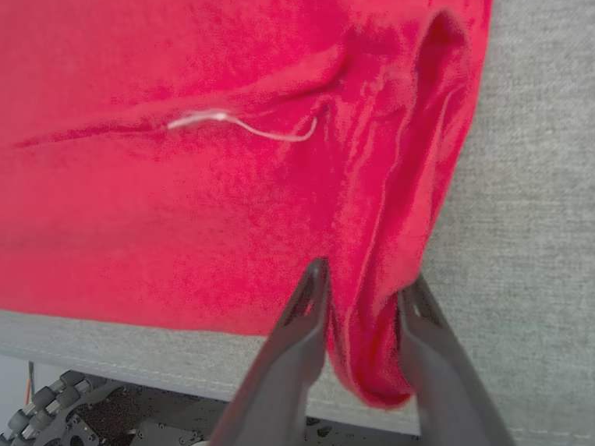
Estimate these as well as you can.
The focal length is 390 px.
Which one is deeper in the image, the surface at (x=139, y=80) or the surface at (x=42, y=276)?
The surface at (x=42, y=276)

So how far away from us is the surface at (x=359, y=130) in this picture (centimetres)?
10.2 cm

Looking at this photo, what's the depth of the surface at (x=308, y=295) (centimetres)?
9.1 cm

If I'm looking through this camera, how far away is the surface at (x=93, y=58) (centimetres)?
14.6 cm

